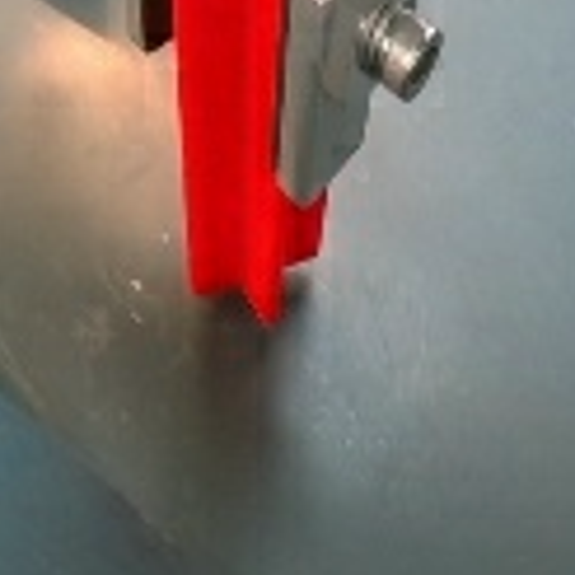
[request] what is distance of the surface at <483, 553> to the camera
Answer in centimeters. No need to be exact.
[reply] It's 18 centimeters away.
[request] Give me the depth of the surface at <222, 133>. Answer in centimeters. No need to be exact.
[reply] Roughly 16 centimeters from the viewpoint.
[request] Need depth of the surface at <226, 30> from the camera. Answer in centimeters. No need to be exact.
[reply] That's 14 centimeters.
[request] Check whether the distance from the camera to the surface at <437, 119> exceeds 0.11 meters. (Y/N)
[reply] Y
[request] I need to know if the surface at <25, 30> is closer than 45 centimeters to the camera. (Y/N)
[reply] Y
